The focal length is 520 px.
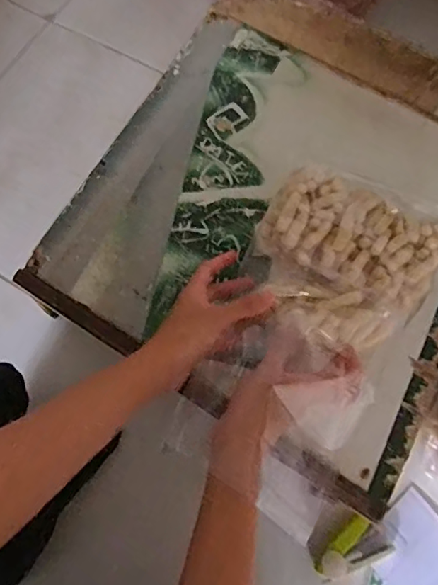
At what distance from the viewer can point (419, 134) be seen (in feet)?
1.90

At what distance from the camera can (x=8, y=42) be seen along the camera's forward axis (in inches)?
29.16

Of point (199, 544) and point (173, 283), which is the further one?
point (173, 283)

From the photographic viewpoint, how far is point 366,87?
0.58 metres

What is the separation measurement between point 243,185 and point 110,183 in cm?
14.2

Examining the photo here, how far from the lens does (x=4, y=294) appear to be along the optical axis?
66.0 centimetres

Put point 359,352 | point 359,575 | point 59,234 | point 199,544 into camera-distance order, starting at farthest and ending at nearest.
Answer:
point 359,575
point 59,234
point 359,352
point 199,544

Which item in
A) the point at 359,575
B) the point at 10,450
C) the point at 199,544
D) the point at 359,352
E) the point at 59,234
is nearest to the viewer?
the point at 10,450

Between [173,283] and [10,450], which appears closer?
[10,450]

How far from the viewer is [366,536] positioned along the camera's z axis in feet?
2.09

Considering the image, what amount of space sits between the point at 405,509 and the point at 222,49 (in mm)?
565

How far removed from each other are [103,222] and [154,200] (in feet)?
0.19

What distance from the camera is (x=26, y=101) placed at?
727mm

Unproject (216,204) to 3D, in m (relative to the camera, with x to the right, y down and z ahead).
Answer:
(-0.003, -0.095, 0.541)

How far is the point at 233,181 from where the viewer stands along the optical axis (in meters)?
0.55

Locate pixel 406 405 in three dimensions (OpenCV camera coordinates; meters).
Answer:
(0.167, 0.097, 0.519)

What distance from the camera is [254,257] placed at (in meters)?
0.52

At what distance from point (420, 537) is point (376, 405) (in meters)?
0.25

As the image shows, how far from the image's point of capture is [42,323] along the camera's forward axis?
25.87 inches

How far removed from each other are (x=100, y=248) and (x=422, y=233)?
31.0 centimetres

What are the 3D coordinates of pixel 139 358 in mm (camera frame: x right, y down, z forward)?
(-61, 46, 393)

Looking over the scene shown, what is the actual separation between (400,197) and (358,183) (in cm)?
4.0

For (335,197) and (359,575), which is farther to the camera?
(359,575)
